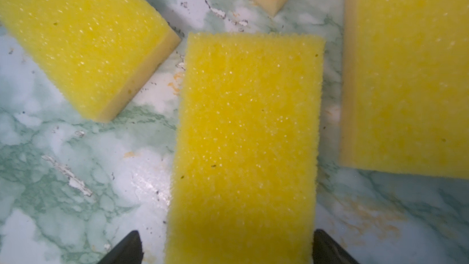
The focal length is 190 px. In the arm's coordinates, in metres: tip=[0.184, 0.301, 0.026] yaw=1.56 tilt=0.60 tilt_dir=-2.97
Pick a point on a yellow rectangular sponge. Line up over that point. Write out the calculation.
Yellow rectangular sponge: pixel (413, 105)
Spot straight below the gripper: (220, 241)
Gap right in the image ≈ 0.091 m
Gap up in the image ≈ 0.062 m
Image right, in the arm's axes = (cos(yaw), sin(yaw)) = (cos(1.56), sin(1.56)) = (0.011, 1.000)
Image up, in the arm's axes = (-sin(yaw), cos(yaw)) = (-1.000, 0.011)
Move = gap right * image right + gap up * image up = 0.091 * (0.011, 1.000) + 0.062 * (-1.000, 0.011) = (-0.061, 0.092) m
Target = tip + move = (0.184, 0.301) + (-0.061, 0.092) = (0.123, 0.393) m
Distance to move = sqrt((-0.061)^2 + 0.092^2) = 0.110 m
Lined up before moving (within 0.02 m)? 0.110 >= 0.02, so no
